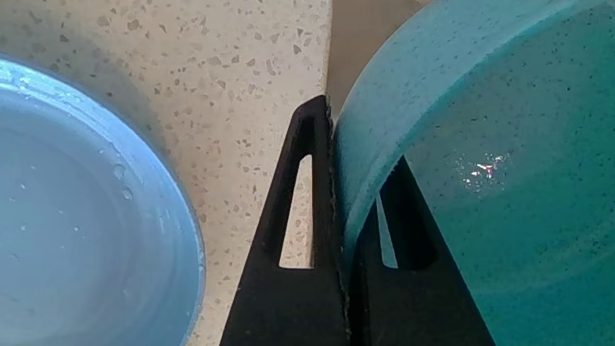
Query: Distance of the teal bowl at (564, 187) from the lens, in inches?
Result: That's 6.2 in.
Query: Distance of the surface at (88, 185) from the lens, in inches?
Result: That's 9.2 in.
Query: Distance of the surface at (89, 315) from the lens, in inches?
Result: That's 10.2 in.
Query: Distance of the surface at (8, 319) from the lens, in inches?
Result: That's 10.1 in.
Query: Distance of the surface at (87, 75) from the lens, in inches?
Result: That's 8.5 in.
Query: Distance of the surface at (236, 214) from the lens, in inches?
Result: That's 10.4 in.
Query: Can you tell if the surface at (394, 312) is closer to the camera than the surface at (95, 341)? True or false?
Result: true
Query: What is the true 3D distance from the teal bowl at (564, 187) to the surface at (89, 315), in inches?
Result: Roughly 9.0 in.
